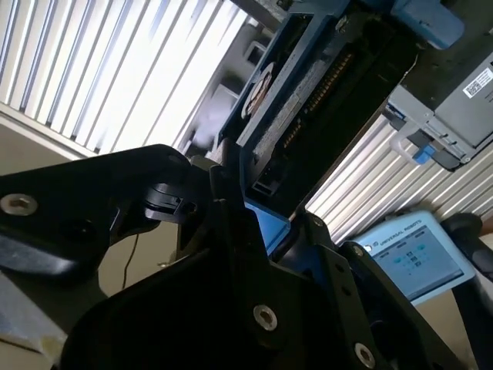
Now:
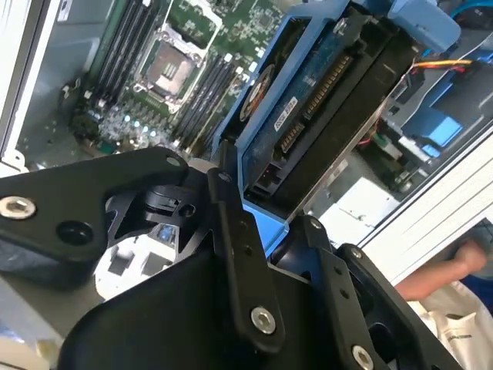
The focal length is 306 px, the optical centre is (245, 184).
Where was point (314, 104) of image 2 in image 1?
moved
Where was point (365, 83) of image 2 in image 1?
moved
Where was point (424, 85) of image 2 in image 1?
out of view
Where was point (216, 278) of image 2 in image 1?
on the gripper
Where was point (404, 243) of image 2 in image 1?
out of view
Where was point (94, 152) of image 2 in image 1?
out of view
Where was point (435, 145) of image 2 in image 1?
out of view
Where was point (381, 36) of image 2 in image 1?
moved
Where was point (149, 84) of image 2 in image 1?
out of view
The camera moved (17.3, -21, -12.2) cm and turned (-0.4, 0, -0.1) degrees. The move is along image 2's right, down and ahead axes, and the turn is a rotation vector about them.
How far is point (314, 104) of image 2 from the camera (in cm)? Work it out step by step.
Match in image 1: it moved, so can't triangulate
Depth by eye ≈ 11.2 cm
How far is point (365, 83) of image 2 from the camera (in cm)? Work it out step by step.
Match in image 1: it moved, so can't triangulate
Depth by eye ≈ 10.5 cm
